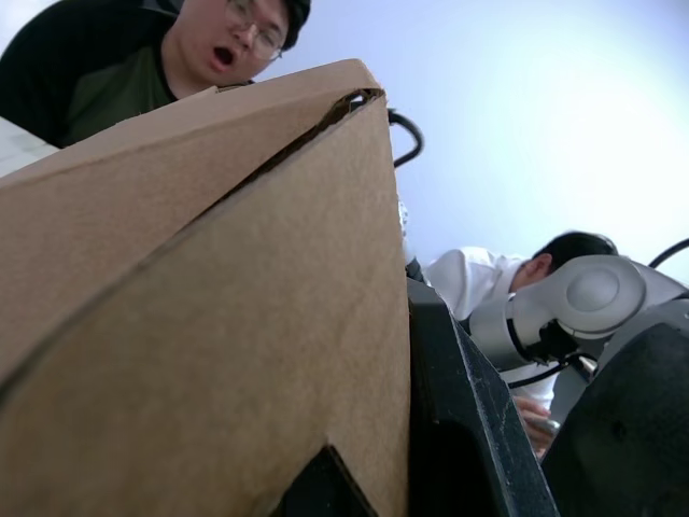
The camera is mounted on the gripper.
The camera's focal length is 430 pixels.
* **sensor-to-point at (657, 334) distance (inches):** 9.9
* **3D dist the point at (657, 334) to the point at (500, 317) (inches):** 4.6
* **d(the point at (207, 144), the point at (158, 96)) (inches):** 32.2
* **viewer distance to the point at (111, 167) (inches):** 2.7
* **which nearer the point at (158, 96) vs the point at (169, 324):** point at (169, 324)
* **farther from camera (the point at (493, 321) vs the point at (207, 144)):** point at (493, 321)
